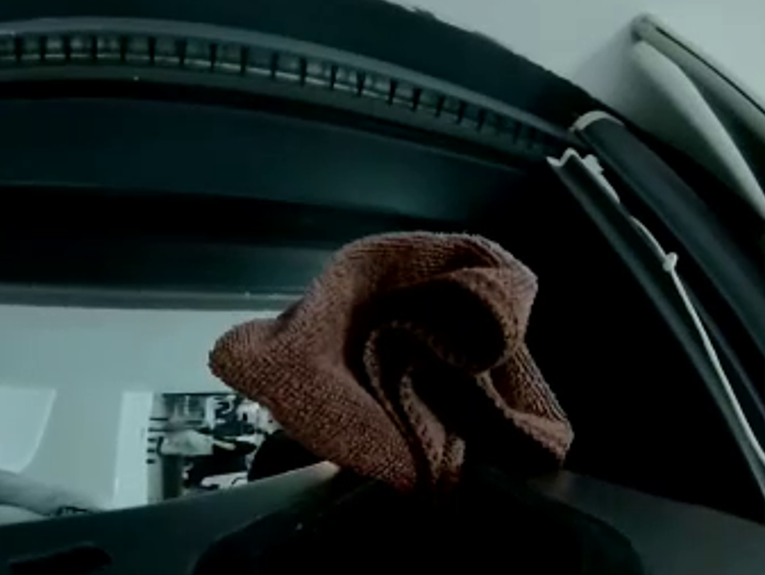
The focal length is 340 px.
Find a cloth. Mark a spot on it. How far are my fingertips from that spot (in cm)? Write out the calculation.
Where the fingertips would meet: at (413, 450), depth ≈ 10.7 cm
Cloth: at (398, 362), depth ≈ 8.9 cm
Forward = object depth − fingertip depth = 8.9 − 10.7 = -1.8 cm
Right of the fingertips ≈ -0.3 cm
Down from the fingertips ≈ -3.3 cm
Straight-line distance = √(forward² + right² + down²) = √((-1.8)² + (-0.3)² + (-3.3)²) = 3.8 cm
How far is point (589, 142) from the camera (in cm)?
23.1
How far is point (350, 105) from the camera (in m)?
0.164
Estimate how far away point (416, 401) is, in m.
0.089
